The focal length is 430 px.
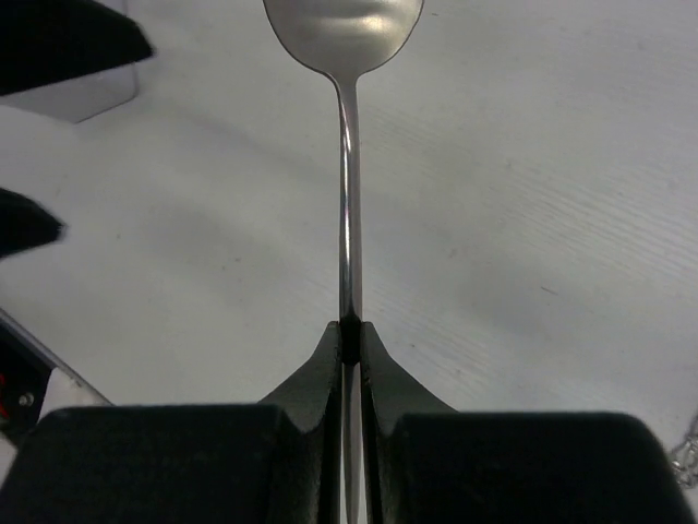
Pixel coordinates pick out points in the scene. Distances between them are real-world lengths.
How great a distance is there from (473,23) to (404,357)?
0.224 metres

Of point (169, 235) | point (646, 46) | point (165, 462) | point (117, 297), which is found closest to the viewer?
point (165, 462)

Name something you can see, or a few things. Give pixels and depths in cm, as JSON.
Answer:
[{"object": "silver spoon", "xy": [346, 22], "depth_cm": 13.2}]

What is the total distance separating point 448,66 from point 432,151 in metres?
0.056

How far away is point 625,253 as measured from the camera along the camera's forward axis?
0.808ft

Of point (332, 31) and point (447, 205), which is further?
point (447, 205)

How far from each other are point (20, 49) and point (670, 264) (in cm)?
31.9

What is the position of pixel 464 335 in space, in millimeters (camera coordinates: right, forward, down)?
(70, 281, 44)

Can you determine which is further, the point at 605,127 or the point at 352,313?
the point at 605,127

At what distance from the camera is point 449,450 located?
0.032 meters

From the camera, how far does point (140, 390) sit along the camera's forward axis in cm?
38.8

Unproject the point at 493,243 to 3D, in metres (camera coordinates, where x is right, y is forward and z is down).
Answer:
(0.086, 0.273, -0.016)

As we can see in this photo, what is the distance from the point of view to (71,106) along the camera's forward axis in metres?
0.376

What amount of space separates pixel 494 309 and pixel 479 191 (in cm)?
7.6

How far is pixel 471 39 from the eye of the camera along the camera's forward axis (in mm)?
274

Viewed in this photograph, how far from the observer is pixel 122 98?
379mm

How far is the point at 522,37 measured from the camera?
0.861ft

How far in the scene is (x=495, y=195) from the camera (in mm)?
272
